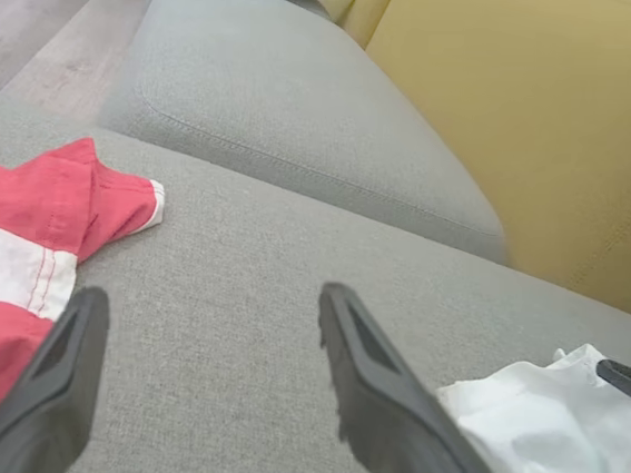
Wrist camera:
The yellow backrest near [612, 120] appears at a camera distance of 776 mm.
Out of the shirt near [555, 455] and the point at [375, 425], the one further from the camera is the shirt near [555, 455].
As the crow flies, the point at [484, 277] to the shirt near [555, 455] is 225 mm.
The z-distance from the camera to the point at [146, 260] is 290 mm.
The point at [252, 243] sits 357 mm from the camera.
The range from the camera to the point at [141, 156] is 412 mm.
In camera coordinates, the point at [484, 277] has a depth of 501 mm.
